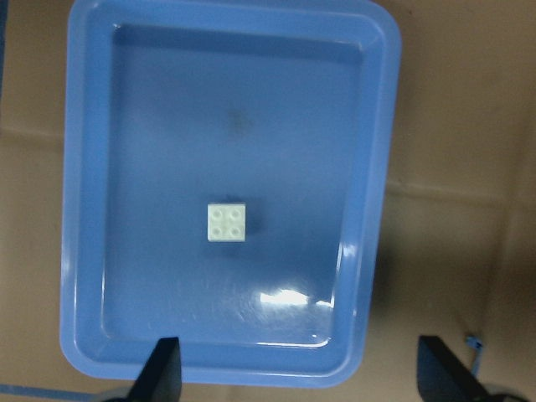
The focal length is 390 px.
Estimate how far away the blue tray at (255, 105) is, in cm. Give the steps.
Actual size ≈ 27.2 cm
Opposite edges: (64, 184), (382, 195)
Size in the image = √((382 − 64)² + (195 − 184)²) = 318 px
Depth = focal length × actual size ÷ size in the image = 390 × 27.2 ÷ 318 = 33.4 cm
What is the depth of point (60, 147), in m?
0.350
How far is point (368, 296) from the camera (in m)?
0.354
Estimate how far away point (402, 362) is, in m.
0.395
